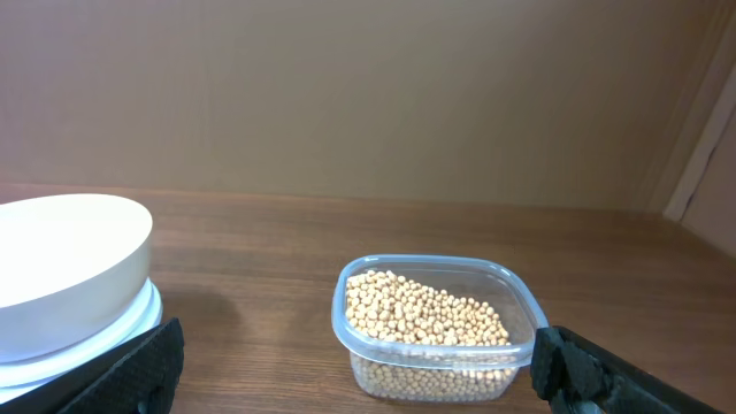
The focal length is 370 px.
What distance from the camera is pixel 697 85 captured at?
56.4 cm

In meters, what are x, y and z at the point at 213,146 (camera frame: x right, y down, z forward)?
(-0.244, -0.096, 0.601)

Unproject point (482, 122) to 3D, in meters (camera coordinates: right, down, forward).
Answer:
(0.187, -0.132, 0.587)

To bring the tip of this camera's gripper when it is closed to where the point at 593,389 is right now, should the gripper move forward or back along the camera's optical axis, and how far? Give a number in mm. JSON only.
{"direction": "back", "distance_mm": 20}

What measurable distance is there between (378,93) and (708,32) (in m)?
0.481

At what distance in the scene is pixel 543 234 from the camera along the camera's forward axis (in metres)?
0.559

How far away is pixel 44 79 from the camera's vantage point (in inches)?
21.81

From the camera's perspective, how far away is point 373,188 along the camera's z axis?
634mm

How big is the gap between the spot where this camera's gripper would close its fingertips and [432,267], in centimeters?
25.7

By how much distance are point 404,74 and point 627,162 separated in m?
0.405

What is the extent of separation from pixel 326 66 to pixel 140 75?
10.92 inches

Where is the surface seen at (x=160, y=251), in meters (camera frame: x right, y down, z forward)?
(-0.254, 0.056, 0.462)

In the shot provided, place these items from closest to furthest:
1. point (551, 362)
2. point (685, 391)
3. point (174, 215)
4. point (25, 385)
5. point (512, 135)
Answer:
point (551, 362) < point (25, 385) < point (685, 391) < point (174, 215) < point (512, 135)

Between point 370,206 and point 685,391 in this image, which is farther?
point 370,206

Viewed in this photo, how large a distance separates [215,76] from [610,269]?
61.1cm

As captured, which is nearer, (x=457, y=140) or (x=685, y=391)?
(x=685, y=391)

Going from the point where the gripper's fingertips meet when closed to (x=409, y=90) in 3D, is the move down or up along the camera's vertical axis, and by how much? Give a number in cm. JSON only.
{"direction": "up", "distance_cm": 21.0}

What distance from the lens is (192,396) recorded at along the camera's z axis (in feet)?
0.934

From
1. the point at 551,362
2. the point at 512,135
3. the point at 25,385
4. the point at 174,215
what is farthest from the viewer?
the point at 512,135

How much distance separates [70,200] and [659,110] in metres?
0.790

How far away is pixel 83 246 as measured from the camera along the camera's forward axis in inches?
13.84

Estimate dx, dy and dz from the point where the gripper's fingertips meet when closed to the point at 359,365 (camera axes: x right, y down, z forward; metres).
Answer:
(-0.003, 0.083, 0.181)

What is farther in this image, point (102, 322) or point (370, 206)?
point (370, 206)

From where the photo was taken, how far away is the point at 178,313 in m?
0.365

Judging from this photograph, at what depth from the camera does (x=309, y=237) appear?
20.11 inches

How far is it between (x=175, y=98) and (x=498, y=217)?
0.539 meters

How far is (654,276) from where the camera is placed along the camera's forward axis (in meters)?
0.468
